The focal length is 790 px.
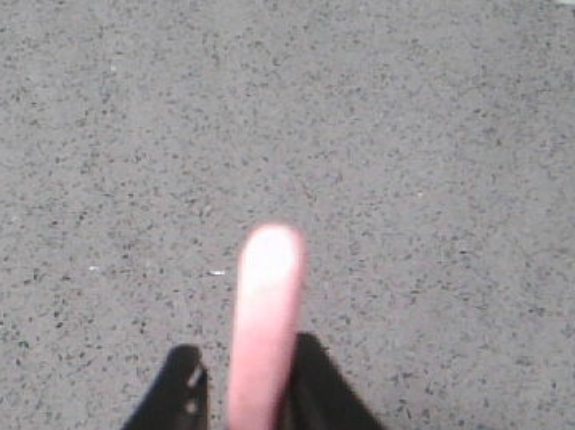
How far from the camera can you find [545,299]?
32.2cm

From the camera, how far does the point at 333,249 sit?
0.33 m

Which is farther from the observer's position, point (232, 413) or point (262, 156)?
point (262, 156)

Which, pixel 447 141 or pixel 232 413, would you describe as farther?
pixel 447 141

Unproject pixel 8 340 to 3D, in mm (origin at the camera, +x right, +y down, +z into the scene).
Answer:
(-110, 50, 309)

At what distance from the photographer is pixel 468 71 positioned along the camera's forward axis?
390 mm

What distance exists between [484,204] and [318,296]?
8.5cm

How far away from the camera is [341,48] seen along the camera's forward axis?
0.40 meters

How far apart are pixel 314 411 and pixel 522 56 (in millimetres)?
338

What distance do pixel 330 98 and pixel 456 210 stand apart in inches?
3.26

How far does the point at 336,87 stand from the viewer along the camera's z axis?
0.38 metres

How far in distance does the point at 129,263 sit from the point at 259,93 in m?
0.11

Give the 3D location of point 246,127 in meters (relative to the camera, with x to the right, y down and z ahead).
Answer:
(-0.019, -0.041, 0.370)

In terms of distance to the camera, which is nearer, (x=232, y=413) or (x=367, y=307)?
(x=232, y=413)

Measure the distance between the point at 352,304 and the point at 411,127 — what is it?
0.10 metres

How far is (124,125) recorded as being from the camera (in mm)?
370

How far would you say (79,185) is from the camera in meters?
0.35

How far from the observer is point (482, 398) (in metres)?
0.30

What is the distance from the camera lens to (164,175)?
13.96 inches

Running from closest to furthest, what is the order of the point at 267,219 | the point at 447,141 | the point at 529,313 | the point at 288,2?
the point at 529,313 < the point at 267,219 < the point at 447,141 < the point at 288,2

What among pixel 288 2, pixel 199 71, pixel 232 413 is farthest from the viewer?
pixel 288 2

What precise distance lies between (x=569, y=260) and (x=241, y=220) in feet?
0.44

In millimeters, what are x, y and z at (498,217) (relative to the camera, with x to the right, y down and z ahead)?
(89, 1, 343)
